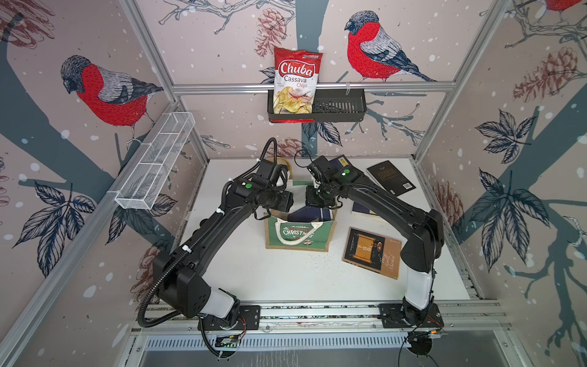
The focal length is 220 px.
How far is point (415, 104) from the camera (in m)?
1.041
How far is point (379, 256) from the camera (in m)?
0.867
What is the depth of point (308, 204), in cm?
73.3
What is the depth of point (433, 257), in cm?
50.9
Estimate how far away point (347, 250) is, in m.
0.887
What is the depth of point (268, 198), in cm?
63.3
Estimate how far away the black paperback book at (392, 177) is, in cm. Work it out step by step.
True size ≈ 20.0 cm
Endpoints: (378, 163), (406, 191)
Size in pixels = √((406 - 378)² + (191 - 163)²) = 40 px
Depth = focal length · true size / size in pixels = 220 · 20.0 / 40 = 110.0 cm
